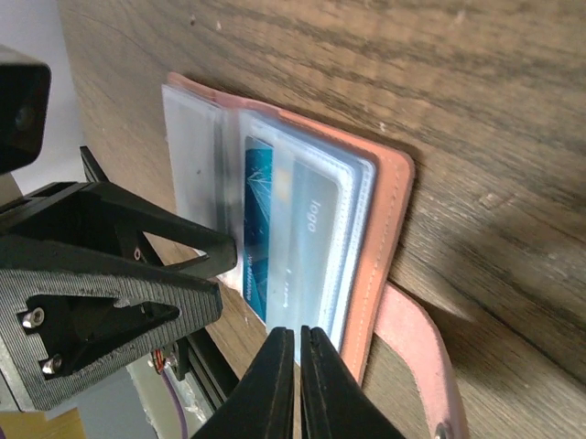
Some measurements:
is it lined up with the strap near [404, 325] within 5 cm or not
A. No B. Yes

B

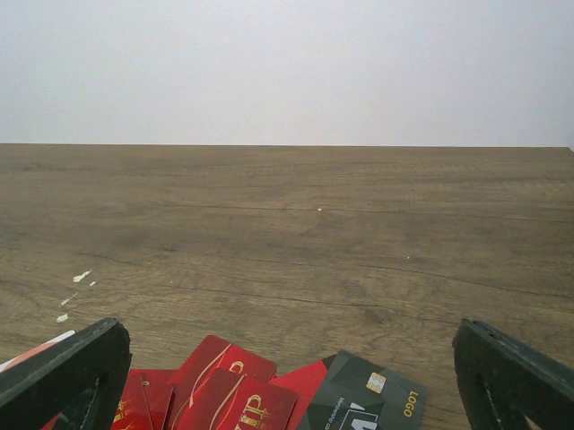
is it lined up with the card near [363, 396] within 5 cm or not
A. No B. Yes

A

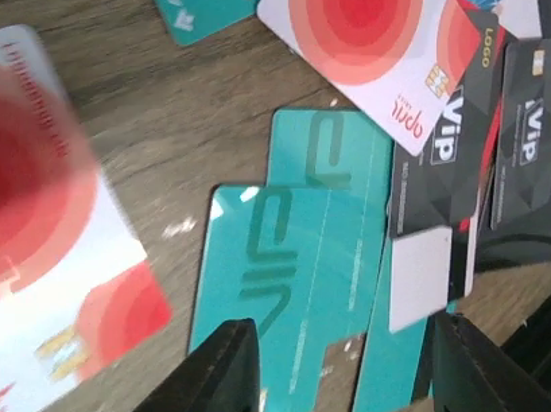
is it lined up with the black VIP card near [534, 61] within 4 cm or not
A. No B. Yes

A

